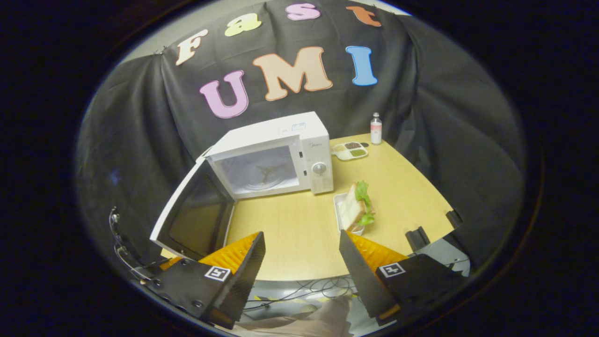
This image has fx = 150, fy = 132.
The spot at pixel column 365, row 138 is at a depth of 81.4cm.
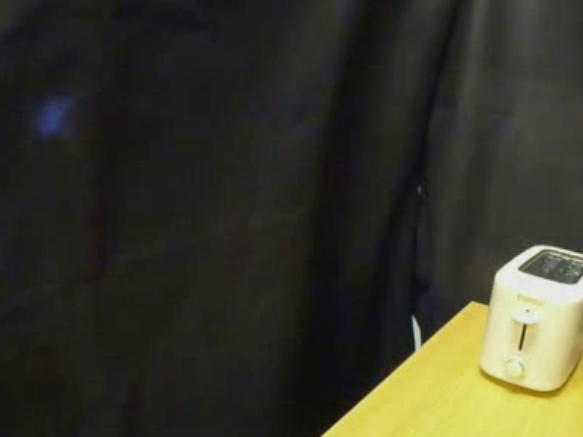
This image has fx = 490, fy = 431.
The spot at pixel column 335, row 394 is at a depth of 76.4cm.
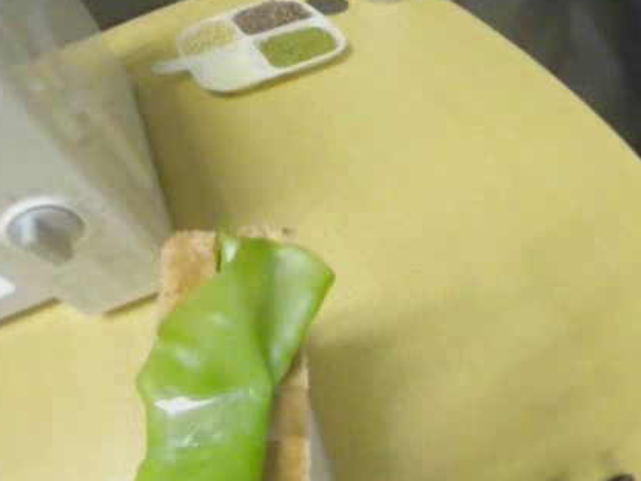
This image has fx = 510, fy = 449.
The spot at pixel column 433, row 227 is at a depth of 35.2cm.
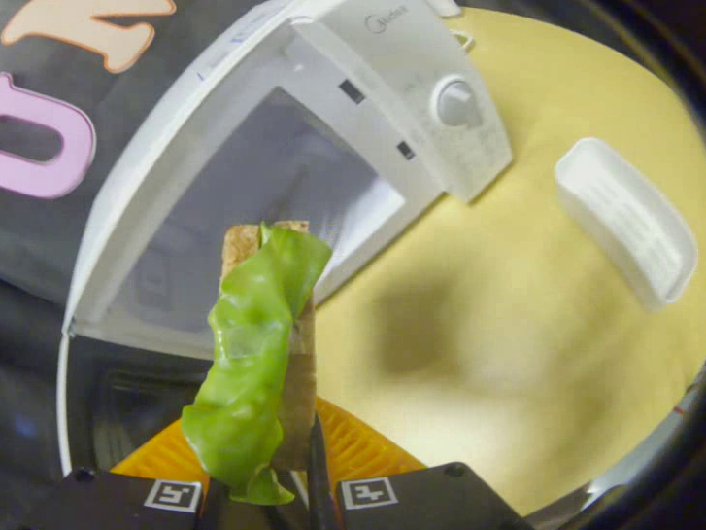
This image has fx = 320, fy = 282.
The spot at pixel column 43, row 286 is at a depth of 52.9cm.
